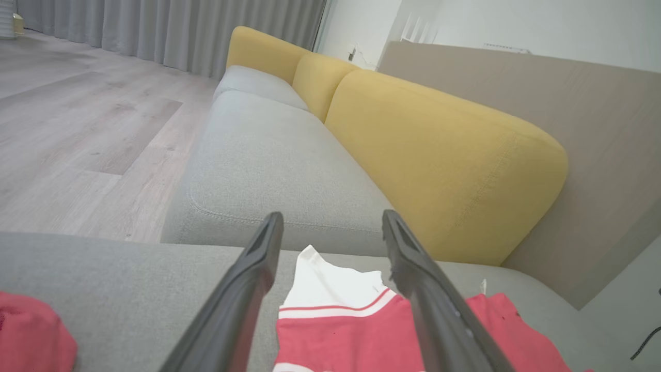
Estimate the distance from the camera to the spot at 212,219. Reply in plain English.
Judging by eye, the spot at 212,219 is 45.7 cm from the camera.

Estimate the distance from the camera to the spot at 73,123. Reply in plain English.
Judging by eye, the spot at 73,123 is 115.3 cm from the camera.

Estimate the distance from the camera to the white sleeve at 331,286. Reply in plain English.
Judging by eye, the white sleeve at 331,286 is 34.1 cm from the camera.

